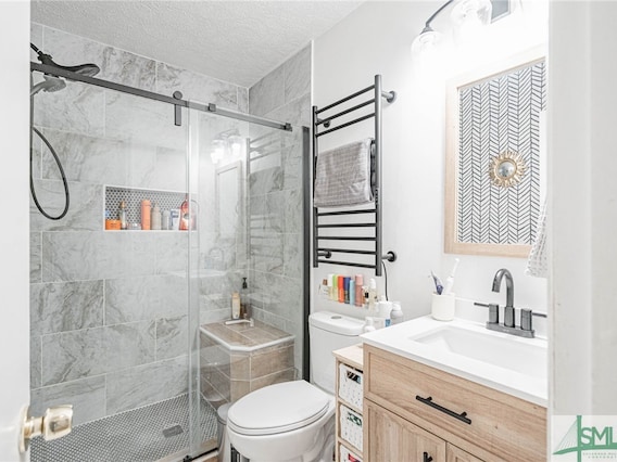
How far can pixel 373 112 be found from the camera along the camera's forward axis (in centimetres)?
169

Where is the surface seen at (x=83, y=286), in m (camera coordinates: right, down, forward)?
(-1.31, 0.32, 1.94)

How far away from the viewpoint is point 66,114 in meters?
1.94

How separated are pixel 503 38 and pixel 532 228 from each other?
0.71 metres

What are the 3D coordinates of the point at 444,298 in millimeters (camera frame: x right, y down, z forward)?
(541, 268, 1296)

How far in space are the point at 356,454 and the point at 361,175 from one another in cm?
118

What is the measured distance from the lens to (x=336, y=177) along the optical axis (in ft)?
5.68

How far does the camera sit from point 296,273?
2115 mm

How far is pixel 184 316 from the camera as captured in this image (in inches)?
84.6

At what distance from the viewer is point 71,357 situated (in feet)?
6.27

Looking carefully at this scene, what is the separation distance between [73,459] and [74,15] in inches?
93.5

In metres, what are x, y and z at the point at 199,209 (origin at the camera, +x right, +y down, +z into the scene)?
(-0.61, -0.12, 1.87)

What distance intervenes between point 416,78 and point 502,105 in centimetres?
43

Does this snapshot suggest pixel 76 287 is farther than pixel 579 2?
Yes

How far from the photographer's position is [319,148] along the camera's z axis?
2071 millimetres

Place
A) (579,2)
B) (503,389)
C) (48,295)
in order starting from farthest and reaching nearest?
(48,295), (503,389), (579,2)

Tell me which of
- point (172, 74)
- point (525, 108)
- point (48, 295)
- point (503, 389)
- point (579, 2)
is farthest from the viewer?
point (172, 74)

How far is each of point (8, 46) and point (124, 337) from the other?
2.01 meters

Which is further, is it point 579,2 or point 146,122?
point 146,122

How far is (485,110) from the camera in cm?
126

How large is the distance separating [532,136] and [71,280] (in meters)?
2.36

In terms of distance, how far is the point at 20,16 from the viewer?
45cm

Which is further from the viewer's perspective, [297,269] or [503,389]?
[297,269]
